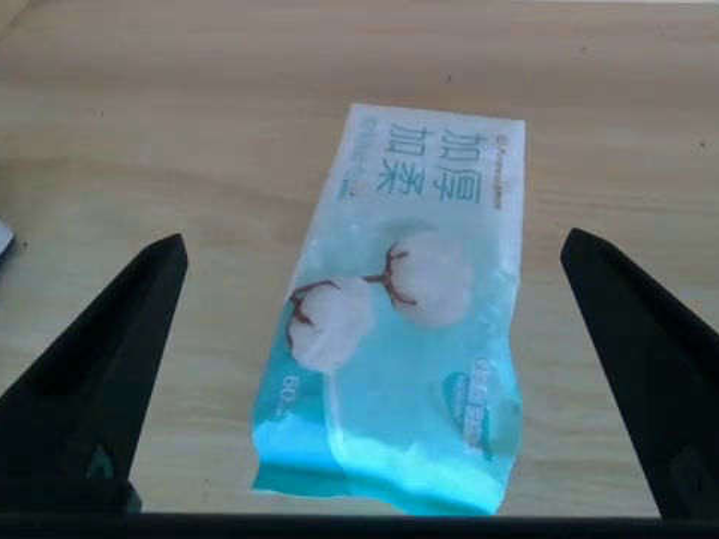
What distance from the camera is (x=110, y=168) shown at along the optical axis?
313 millimetres

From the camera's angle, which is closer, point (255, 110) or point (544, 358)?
point (544, 358)

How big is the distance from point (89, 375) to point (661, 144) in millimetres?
325

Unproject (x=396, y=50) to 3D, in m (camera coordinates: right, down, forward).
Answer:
(0.026, -0.158, 0.353)

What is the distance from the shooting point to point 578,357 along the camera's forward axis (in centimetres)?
23.2

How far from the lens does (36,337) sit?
0.251 m

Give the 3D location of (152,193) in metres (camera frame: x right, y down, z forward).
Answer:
(-0.130, -0.047, 0.299)

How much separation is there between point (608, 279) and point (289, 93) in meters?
0.282

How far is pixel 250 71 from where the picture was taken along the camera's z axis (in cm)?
35.3

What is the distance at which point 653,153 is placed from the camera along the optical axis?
292 millimetres

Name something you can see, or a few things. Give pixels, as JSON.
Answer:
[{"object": "tissue pack", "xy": [387, 313]}]

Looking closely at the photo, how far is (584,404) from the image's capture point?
22.0 cm

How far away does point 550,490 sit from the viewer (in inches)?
8.00

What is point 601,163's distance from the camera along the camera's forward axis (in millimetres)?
290

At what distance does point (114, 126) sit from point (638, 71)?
0.358m

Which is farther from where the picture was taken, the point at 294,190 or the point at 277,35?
the point at 277,35

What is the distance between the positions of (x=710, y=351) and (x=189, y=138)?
12.26 inches

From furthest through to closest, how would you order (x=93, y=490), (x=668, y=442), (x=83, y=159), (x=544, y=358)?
(x=83, y=159)
(x=544, y=358)
(x=668, y=442)
(x=93, y=490)
